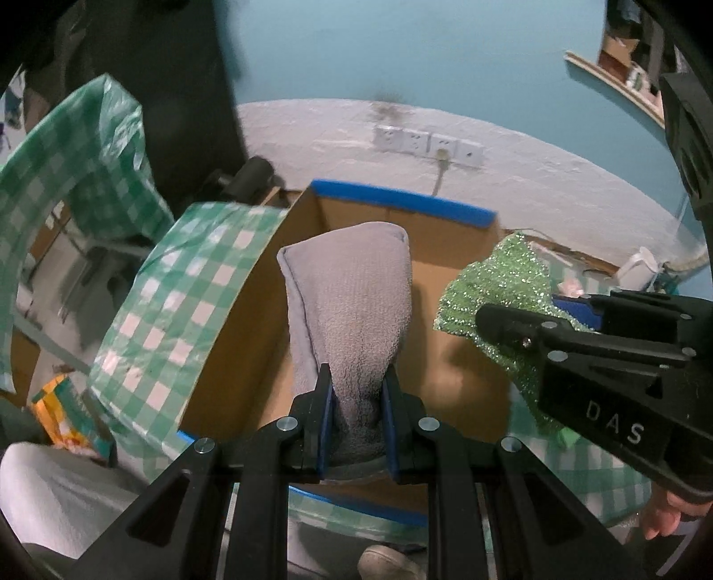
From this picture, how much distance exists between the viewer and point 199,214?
17.07 inches

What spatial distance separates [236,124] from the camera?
77.3 centimetres

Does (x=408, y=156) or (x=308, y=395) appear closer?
(x=308, y=395)

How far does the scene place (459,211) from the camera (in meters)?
0.286

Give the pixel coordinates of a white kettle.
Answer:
[637,268]

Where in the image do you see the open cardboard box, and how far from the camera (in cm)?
(250, 312), 24.6 cm

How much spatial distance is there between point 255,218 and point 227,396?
31.4 centimetres

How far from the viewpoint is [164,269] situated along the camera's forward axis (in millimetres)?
378

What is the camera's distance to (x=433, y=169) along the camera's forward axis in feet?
2.646

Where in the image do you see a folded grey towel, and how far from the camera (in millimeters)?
[352,304], 131 millimeters

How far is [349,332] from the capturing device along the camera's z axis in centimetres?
11.9

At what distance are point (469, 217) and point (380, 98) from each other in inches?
24.25

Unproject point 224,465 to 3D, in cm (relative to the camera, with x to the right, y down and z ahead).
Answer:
(-3.8, 4.8, 6.2)

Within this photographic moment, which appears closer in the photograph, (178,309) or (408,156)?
(178,309)

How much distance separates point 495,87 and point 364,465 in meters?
0.858

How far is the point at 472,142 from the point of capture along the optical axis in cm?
68.1

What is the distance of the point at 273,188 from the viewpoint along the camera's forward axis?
93.2cm

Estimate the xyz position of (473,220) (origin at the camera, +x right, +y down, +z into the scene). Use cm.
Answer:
(13.9, -9.3, 28.8)

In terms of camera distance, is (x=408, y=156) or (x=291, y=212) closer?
(x=291, y=212)

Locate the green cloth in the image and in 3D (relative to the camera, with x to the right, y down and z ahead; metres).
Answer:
[499,286], at (0.080, -0.008, 0.136)

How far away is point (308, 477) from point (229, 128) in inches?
40.88
